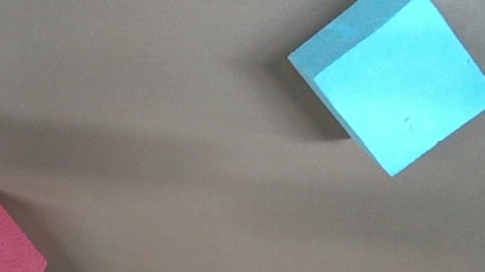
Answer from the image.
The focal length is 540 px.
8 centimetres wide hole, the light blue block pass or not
yep
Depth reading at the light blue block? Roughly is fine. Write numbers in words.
twenty-three centimetres
